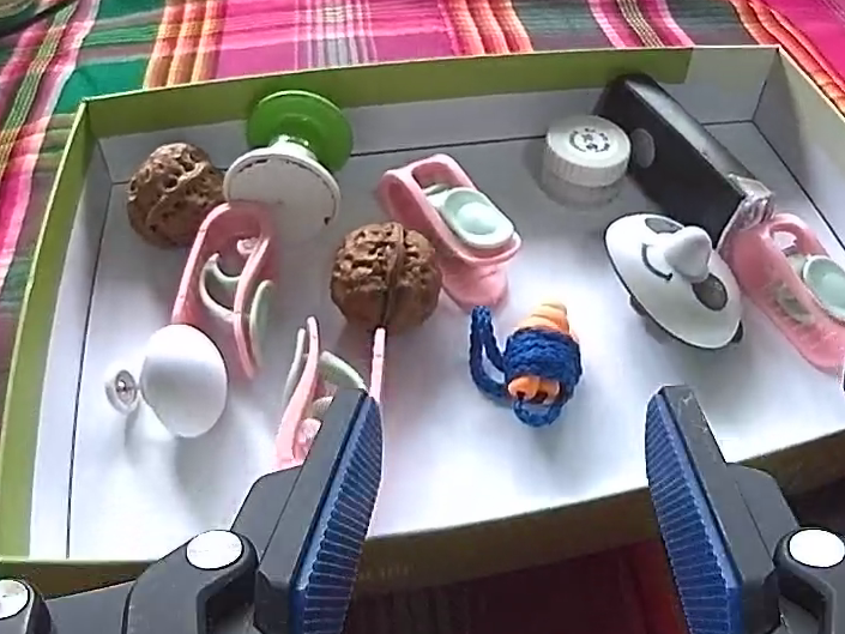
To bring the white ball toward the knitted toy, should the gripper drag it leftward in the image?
no
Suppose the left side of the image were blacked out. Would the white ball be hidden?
yes
